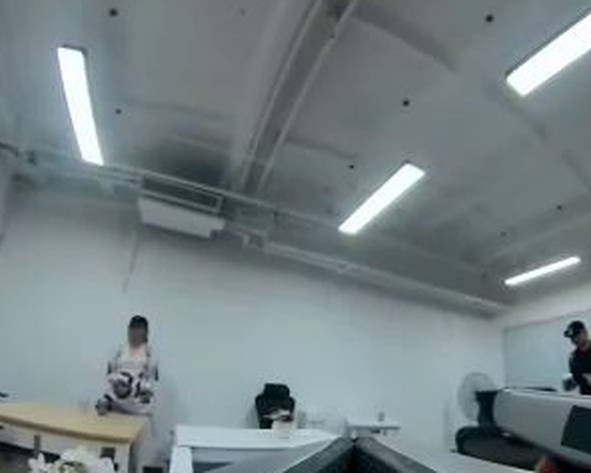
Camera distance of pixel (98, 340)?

I'd estimate 317.0 cm.

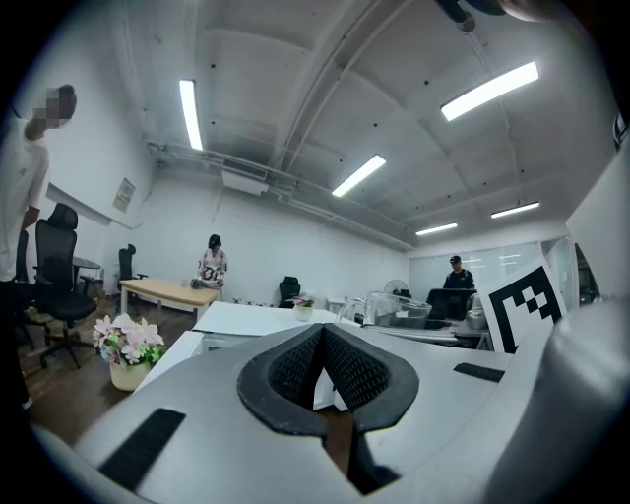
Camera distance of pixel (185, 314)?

I'd estimate 235.4 cm.

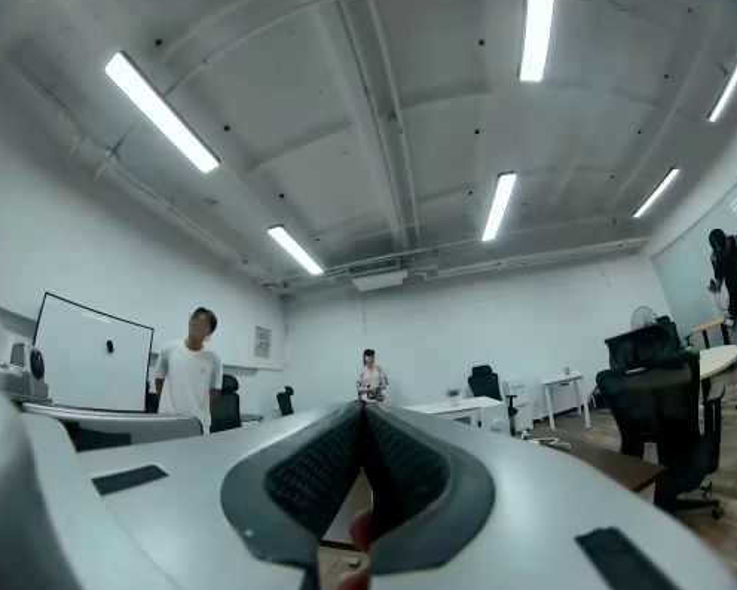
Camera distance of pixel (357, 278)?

I'd estimate 397.5 cm.

